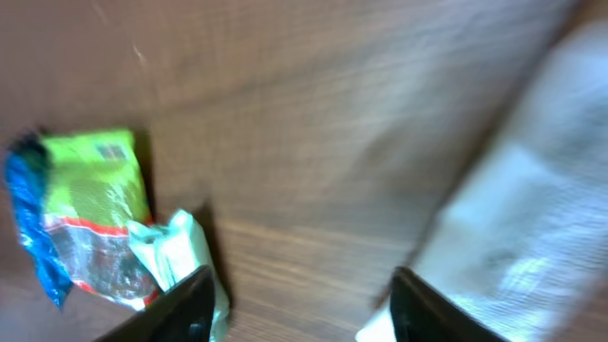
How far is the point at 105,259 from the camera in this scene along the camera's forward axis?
27.1 centimetres

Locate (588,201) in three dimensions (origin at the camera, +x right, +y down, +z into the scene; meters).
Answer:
(0.130, 0.015, 0.138)

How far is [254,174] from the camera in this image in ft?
0.71

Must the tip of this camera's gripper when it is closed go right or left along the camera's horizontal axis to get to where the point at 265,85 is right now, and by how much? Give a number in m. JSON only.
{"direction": "left", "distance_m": 0.022}

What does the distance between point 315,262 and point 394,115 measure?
0.11 metres

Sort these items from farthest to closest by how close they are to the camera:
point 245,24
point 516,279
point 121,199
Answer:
1. point 121,199
2. point 245,24
3. point 516,279

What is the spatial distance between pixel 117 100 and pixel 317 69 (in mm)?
187

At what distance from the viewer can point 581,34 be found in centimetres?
12.5

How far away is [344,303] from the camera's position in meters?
0.21

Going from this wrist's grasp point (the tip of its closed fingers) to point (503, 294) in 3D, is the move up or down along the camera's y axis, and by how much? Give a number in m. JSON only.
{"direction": "down", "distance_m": 0.033}

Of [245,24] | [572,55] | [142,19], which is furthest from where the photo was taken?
[142,19]

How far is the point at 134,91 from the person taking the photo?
250mm

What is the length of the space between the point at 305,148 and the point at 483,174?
99mm

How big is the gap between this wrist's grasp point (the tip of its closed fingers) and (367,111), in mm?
109

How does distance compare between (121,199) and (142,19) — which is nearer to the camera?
(142,19)

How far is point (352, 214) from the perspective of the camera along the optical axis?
19.2 centimetres

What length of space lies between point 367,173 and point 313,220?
5.0 centimetres

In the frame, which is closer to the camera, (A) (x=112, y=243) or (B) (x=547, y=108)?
(B) (x=547, y=108)

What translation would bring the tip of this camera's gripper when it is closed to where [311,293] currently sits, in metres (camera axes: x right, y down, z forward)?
(0.007, 0.054, 0.127)

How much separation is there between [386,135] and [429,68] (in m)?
0.04

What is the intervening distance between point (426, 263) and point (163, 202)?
0.21 m

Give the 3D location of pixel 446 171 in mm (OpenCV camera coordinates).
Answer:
(77, 1, 161)

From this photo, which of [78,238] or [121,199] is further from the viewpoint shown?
[78,238]

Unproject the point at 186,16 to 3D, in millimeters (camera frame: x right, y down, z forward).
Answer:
(-78, -104, 209)

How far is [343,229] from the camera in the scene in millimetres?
197

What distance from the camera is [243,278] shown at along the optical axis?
249 millimetres

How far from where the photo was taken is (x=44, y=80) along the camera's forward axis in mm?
302
